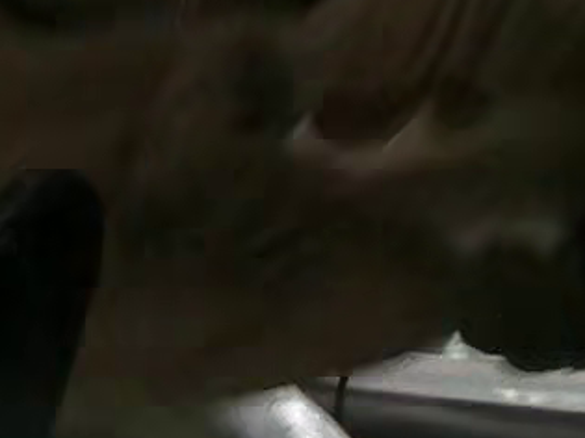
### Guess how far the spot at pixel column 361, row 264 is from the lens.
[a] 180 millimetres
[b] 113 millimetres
b

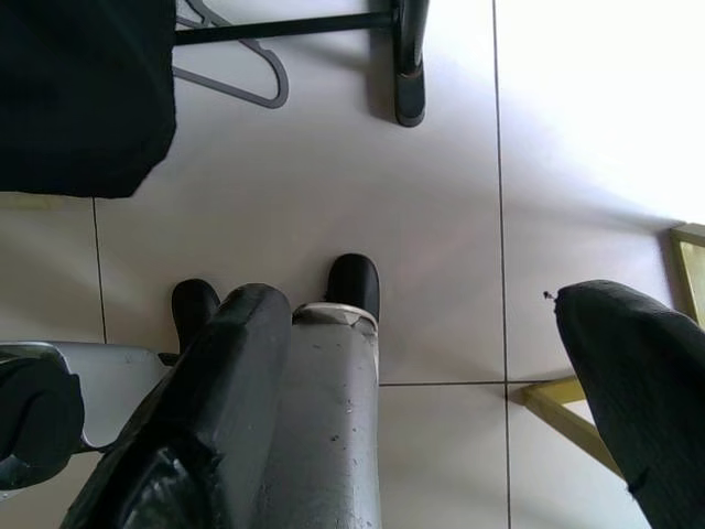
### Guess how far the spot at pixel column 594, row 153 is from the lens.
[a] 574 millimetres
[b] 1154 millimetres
a

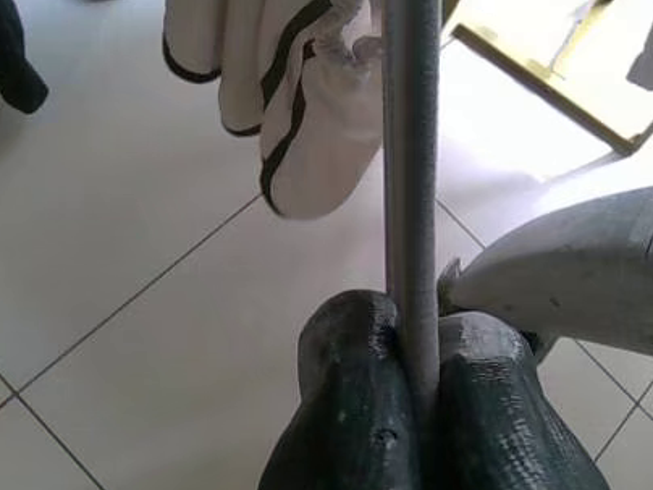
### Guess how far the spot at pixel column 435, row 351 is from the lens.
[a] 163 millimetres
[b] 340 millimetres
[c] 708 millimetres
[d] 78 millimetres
d

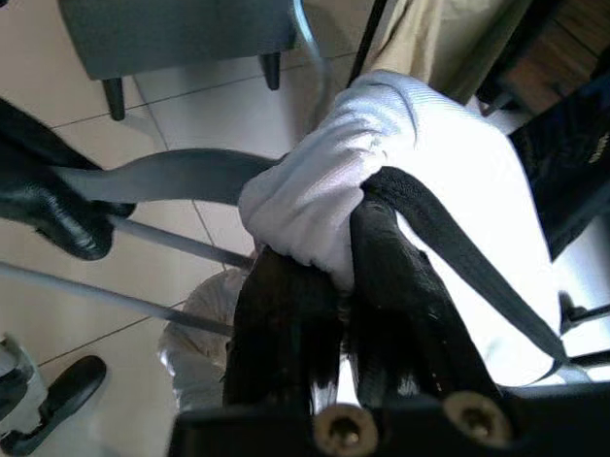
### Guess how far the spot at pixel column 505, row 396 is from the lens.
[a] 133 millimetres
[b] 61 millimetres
b

